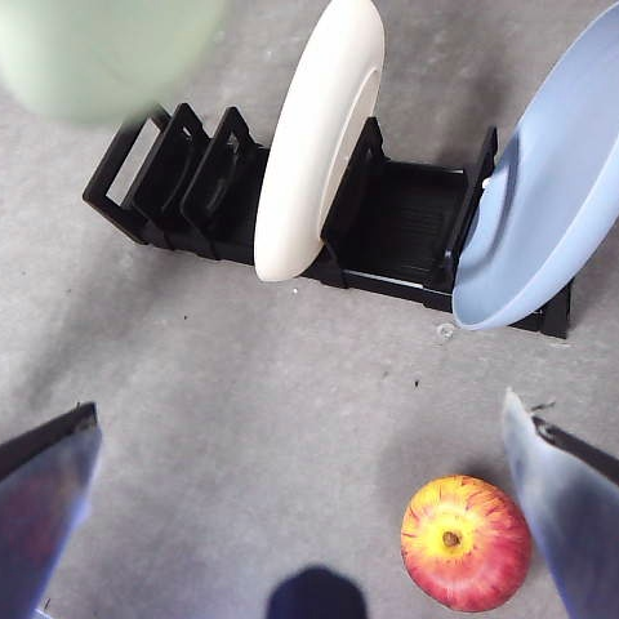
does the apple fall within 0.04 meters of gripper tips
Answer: No.
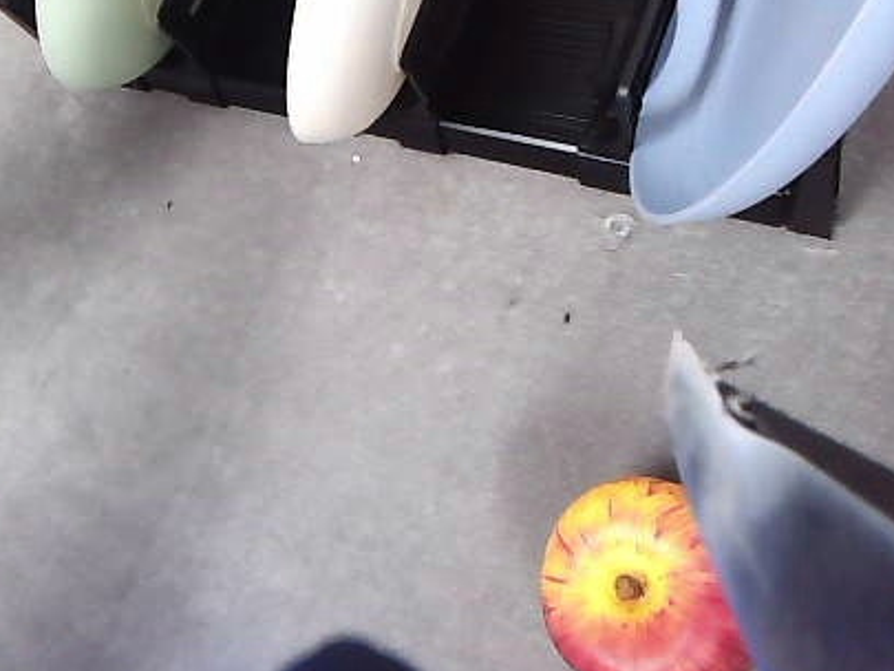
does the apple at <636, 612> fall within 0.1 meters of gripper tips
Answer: No.
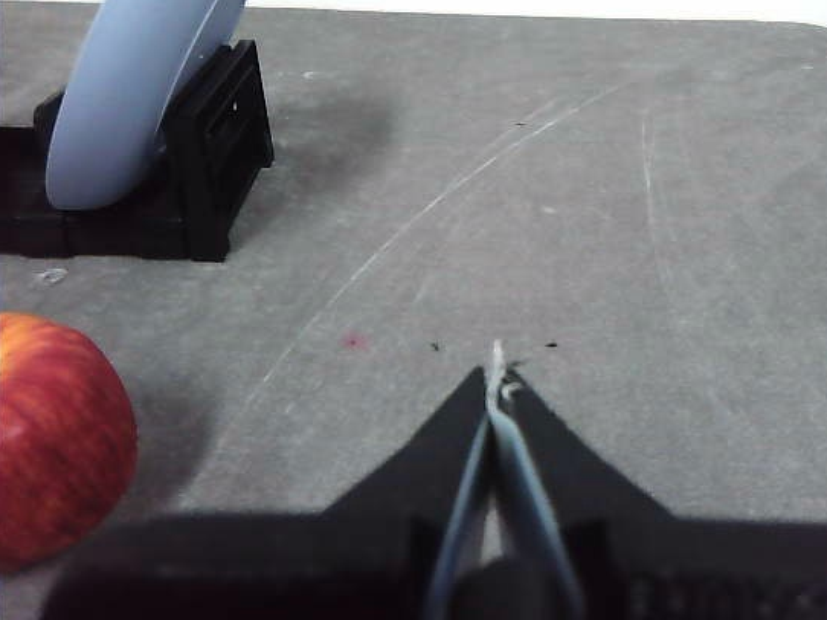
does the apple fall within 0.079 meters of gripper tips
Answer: No.
